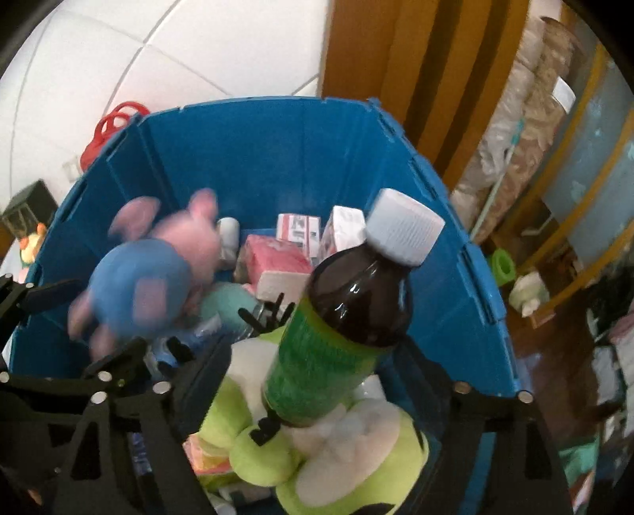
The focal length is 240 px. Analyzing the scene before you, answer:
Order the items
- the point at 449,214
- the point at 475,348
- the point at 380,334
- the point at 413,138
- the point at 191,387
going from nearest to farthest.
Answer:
the point at 191,387, the point at 380,334, the point at 475,348, the point at 449,214, the point at 413,138

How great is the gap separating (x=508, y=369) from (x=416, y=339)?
106 millimetres

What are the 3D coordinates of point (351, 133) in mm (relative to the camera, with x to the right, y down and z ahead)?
(67, -229, 359)

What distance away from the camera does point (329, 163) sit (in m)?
0.415

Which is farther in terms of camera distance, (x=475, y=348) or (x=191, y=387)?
(x=475, y=348)

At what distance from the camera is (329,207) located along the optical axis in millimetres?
495

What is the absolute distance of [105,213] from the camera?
0.220m

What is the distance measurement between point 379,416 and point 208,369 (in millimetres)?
126

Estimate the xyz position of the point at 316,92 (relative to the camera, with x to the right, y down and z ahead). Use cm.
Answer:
(1.2, -45.7, 50.6)

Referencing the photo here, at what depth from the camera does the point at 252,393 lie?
0.143 meters

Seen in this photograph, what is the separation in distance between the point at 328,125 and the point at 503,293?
1.031 meters

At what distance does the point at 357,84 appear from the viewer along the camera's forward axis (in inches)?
16.19

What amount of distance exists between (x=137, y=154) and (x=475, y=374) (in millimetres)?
485

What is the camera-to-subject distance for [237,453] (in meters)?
0.104

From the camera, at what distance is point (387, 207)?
0.081 m

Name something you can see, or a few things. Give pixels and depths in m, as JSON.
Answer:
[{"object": "brown bottle", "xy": [345, 329], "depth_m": 0.088}, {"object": "green plush", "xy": [317, 468], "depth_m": 0.118}]

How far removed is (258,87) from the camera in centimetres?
47.9

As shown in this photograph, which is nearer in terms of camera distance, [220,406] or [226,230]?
[220,406]
